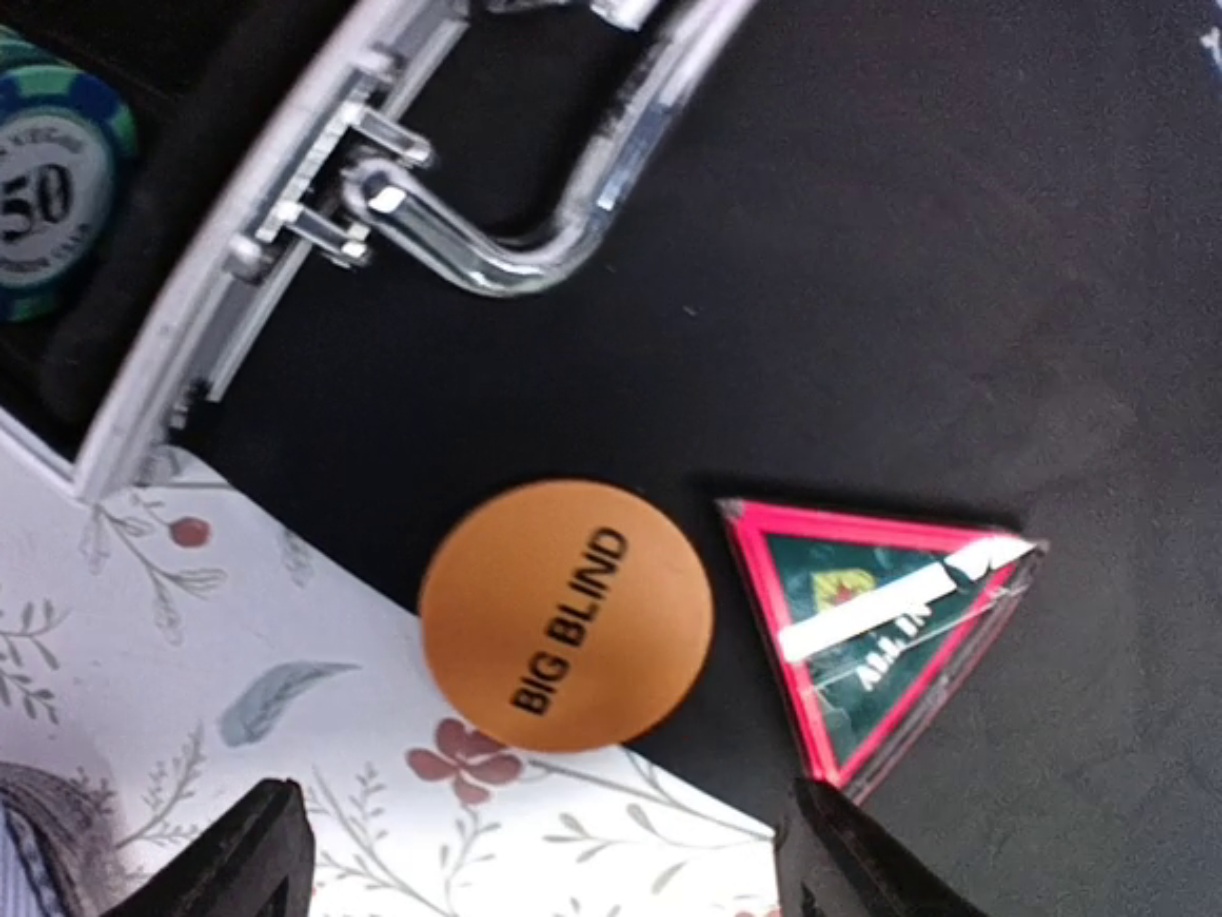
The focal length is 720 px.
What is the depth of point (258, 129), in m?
0.077
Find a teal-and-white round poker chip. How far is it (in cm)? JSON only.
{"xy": [15, 176], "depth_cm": 7.8}
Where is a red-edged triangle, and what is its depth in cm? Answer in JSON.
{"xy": [881, 612], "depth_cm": 11.7}
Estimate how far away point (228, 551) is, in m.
0.116
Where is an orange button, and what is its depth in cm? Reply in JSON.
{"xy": [563, 612], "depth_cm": 11.5}
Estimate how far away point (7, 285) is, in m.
0.085
